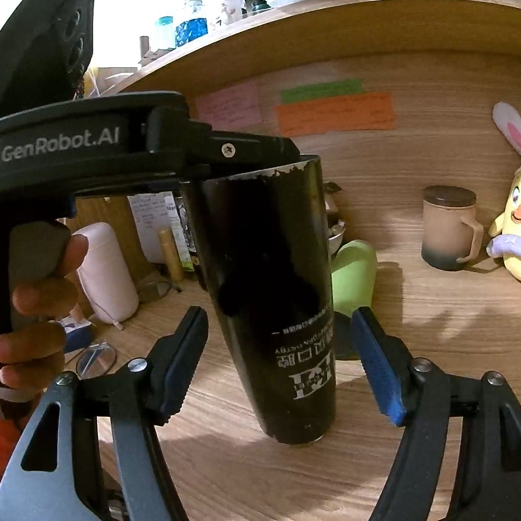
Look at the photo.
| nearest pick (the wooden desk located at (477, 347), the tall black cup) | The tall black cup. |
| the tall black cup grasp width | 2.2 inches. |
